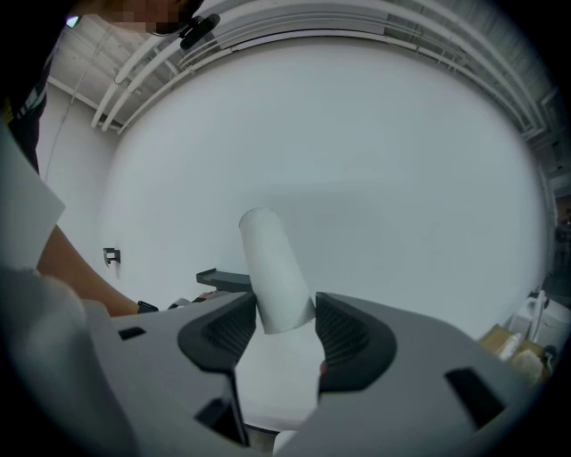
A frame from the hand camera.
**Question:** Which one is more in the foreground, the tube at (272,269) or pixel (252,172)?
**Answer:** the tube at (272,269)

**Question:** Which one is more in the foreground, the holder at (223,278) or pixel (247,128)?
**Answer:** the holder at (223,278)

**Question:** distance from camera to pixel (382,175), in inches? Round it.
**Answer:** 13 in

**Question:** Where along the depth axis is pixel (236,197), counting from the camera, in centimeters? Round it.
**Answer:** 40 cm

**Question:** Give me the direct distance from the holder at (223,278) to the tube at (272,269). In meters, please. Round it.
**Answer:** 0.27 m

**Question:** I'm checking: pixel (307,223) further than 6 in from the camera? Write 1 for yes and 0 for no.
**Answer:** 1

